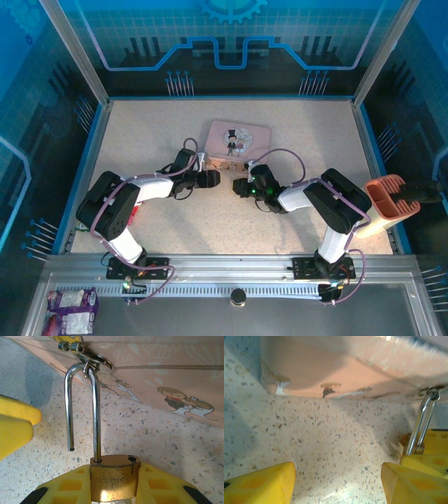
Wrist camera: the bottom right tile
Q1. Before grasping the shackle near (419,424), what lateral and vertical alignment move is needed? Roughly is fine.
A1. Right: 73 millimetres, up: 14 millimetres

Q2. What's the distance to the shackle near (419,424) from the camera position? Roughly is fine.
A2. About 121 millimetres

